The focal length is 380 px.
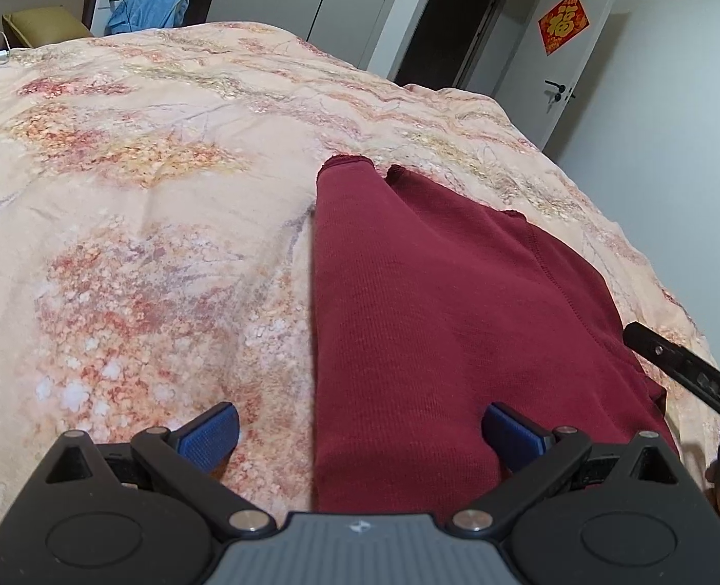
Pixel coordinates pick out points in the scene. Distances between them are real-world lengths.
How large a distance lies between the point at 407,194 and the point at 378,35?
2786mm

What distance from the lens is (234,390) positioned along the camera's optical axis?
5.67 inches

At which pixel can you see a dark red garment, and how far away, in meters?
(439, 296), 0.175 meters

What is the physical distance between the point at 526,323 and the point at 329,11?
2.94 metres

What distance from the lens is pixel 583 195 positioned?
78.6 cm

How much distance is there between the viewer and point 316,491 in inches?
4.74

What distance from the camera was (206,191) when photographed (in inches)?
9.66

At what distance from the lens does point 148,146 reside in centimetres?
27.6

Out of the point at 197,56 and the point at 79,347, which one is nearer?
the point at 79,347

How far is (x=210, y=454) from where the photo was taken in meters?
0.10

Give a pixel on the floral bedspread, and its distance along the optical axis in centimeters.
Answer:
(126,208), 20.3 centimeters

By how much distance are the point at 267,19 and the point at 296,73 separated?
81.82 inches

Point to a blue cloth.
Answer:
(150, 8)

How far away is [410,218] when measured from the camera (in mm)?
229

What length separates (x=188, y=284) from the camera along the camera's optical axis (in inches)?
6.89

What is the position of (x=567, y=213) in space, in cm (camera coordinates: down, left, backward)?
(-13.5, -33.9, -54.9)

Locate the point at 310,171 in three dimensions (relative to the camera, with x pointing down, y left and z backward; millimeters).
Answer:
(-113, 46, -340)

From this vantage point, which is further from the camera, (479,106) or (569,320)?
(479,106)

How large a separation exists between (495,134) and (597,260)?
57.7cm
